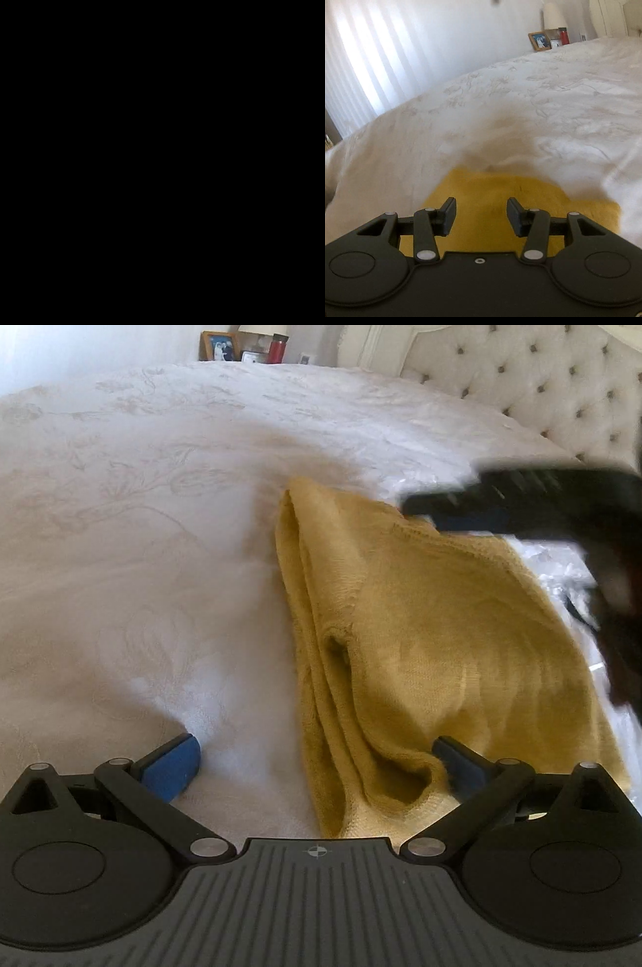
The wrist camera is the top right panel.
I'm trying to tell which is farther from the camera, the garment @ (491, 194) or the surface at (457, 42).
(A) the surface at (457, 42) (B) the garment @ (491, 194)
(A)
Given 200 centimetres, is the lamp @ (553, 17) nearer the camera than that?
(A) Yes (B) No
(A)
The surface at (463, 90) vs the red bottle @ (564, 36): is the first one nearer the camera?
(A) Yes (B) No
(A)
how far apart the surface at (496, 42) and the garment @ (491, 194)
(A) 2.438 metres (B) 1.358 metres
(B)
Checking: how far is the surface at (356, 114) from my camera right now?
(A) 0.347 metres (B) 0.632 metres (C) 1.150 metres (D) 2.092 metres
(C)
